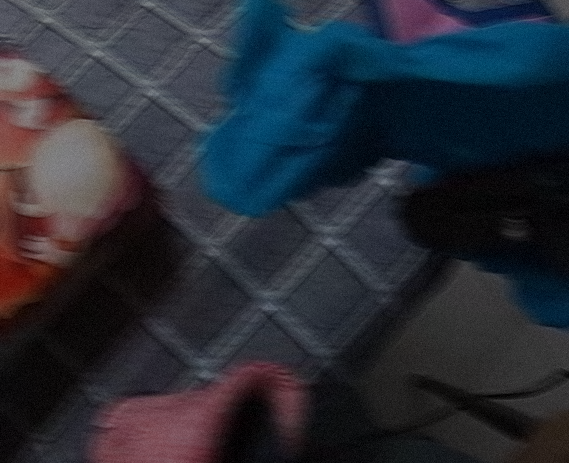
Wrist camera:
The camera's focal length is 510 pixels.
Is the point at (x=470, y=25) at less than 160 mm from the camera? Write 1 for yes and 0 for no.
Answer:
0
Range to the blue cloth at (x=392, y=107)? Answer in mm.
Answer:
88 mm
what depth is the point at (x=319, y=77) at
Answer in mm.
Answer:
83 mm
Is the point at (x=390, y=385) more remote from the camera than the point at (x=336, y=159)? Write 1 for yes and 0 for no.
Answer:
1
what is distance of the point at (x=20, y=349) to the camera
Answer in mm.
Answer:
202 mm
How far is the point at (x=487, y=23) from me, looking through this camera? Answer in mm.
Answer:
279 mm
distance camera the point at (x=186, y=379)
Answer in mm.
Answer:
216 mm
